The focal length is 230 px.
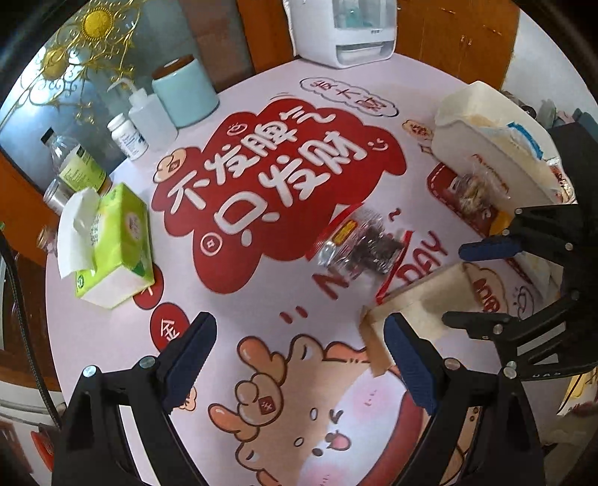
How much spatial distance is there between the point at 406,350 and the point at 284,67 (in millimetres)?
622

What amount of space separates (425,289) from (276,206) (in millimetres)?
176

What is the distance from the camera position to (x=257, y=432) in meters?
0.157

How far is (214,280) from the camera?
22.2 cm

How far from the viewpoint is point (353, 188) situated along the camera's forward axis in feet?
0.819

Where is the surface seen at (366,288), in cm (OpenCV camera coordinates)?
(6.3, 3.2, 20.2)

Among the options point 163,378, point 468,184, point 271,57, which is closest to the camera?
point 163,378

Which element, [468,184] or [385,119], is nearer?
[468,184]

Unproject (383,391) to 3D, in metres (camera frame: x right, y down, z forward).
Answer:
(0.074, 0.118, 0.162)

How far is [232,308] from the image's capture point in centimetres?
20.8

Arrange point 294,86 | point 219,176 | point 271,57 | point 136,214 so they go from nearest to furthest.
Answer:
point 136,214 < point 219,176 < point 294,86 < point 271,57

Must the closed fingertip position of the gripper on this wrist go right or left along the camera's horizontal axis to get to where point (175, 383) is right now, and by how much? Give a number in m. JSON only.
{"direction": "left", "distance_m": 0.045}

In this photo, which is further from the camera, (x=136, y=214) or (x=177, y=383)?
(x=136, y=214)

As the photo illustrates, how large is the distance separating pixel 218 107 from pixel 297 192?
303 mm

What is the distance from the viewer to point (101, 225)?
0.620ft

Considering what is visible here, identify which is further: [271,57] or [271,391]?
[271,57]

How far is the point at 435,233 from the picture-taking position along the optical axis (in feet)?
0.707

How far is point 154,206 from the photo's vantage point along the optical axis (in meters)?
0.281

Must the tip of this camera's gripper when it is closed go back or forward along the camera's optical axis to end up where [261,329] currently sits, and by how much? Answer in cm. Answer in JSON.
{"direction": "forward", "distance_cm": 6.7}

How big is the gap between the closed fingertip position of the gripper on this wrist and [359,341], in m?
0.086

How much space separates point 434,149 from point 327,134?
0.506 ft

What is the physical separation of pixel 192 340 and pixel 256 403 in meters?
0.127

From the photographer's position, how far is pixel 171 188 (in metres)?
0.289

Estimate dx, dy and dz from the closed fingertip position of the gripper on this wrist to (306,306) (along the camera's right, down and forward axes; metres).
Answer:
(0.008, 0.013, 0.071)

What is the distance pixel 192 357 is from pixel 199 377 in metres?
0.134

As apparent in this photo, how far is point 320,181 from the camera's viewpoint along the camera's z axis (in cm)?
25.9

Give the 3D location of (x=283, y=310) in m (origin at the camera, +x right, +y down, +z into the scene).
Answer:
(-0.013, 0.051, 0.203)
